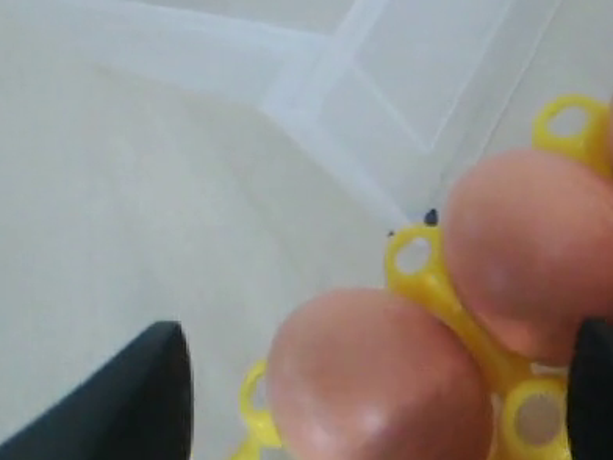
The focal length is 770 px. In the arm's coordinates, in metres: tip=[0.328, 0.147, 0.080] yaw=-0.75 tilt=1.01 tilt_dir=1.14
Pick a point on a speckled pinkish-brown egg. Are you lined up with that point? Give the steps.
Speckled pinkish-brown egg: at (379, 396)
Spot straight below the gripper: (462, 434)
Error right in the picture ≈ -0.012 m
Error up in the picture ≈ 0.005 m
Picture right, in the arm's axes = (cos(yaw), sin(yaw)) = (cos(-0.75), sin(-0.75)) = (0.732, -0.682)
Picture up, in the arm's axes = (-sin(yaw), cos(yaw)) = (0.682, 0.732)
Move = error right × picture right + error up × picture up = -0.012 × (0.732, -0.682) + 0.005 × (0.682, 0.732) = (-0.005, 0.012) m
Target = tip + move = (0.328, 0.147) + (-0.005, 0.012) = (0.323, 0.159) m
Distance to move = √((-0.005)² + 0.012²) = 0.013 m
Lined up (within 0.02 m)? 0.013 < 0.02, so yes
